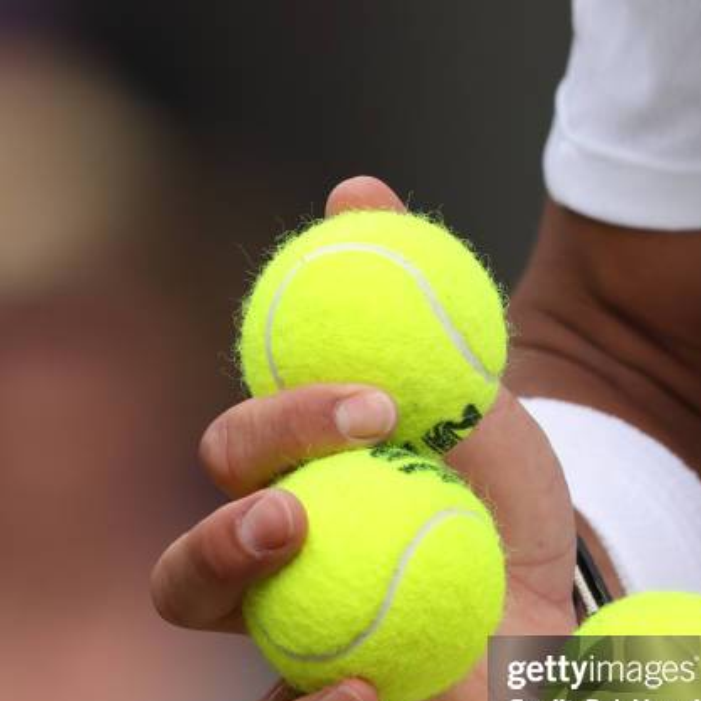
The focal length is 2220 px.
Question: Tell me the distance from the camera to the terry cloth wristband @ (x=639, y=518). No need to be exact.
Answer: Approximately 25 inches

Question: Give the depth of the fuzzy tennis ball @ (x=380, y=321) relative to the camera. No need to be exact.
Answer: Approximately 20 inches

Question: How far is the fuzzy tennis ball @ (x=380, y=321) from the terry cloth wristband @ (x=639, y=518)? No need to be exact.
Answer: Approximately 6 inches

